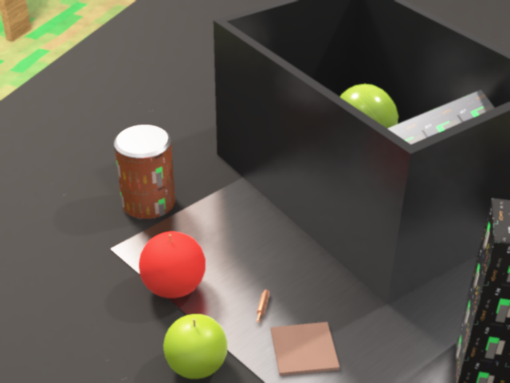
The distance from the camera to the can at x=145, y=171 is 100.1 cm.
Seen from the camera, the plug at x=262, y=304 lies at a depth of 91.5 cm.
From the look of it, the tile at x=304, y=349 is 86.7 cm from the camera.
The can at x=145, y=171 and pixel x=339, y=48 sit about 38.6 cm from each other.
